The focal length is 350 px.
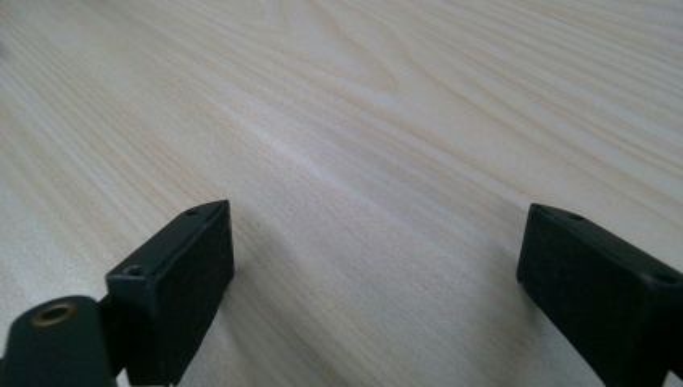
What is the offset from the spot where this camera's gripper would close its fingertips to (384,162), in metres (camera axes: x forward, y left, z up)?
(0.008, -0.006, 0.017)

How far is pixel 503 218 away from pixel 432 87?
58 millimetres

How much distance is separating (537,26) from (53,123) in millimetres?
201

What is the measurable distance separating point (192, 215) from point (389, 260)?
0.06 meters

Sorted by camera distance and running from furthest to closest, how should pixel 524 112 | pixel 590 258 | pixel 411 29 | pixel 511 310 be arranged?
pixel 411 29 → pixel 524 112 → pixel 511 310 → pixel 590 258

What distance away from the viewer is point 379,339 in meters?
0.09

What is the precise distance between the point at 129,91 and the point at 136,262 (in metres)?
0.10

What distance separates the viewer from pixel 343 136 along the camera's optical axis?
125mm

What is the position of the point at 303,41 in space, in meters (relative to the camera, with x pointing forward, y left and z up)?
(0.149, 0.016, 0.065)

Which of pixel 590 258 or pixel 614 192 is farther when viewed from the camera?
pixel 614 192

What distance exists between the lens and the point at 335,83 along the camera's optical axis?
5.42 inches

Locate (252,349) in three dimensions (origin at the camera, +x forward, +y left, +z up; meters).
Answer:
(0.092, 0.023, -0.041)

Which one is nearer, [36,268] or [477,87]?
[36,268]

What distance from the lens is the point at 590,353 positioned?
0.07 meters

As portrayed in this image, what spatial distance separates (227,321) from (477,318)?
0.225 ft

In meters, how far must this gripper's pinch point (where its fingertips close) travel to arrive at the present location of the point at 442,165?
0.03

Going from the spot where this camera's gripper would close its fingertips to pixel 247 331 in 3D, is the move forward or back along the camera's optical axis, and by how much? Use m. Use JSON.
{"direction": "back", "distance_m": 0.018}

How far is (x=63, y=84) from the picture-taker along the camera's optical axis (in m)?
0.14

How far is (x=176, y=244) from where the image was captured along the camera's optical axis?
6.5 cm

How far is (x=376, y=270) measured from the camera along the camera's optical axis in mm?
102

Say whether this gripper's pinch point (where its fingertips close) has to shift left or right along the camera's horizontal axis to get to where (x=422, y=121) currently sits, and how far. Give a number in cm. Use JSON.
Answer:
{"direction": "right", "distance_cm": 2.1}

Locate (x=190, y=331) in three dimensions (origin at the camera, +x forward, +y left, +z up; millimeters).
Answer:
(68, 29, -27)

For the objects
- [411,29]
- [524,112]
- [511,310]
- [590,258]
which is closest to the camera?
[590,258]

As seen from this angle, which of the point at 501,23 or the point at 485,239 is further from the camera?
the point at 501,23

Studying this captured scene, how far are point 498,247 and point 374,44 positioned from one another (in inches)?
3.80

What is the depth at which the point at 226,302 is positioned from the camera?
0.10 m

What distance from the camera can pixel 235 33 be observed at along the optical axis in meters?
0.15
